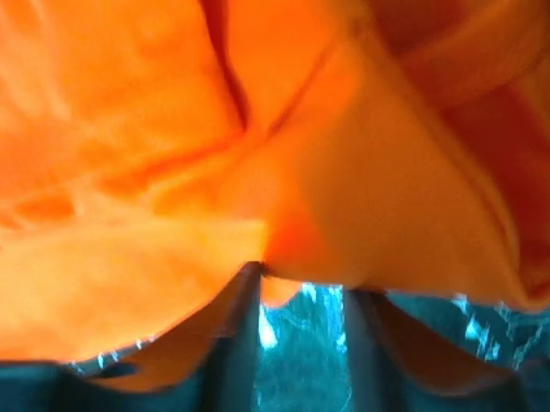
The point at <230, 393> sits 88 mm from the camera.
From the lens, the point at <64, 129> is about 160 mm away.
Measured from the camera, the point at <212, 406> is 73 mm away.
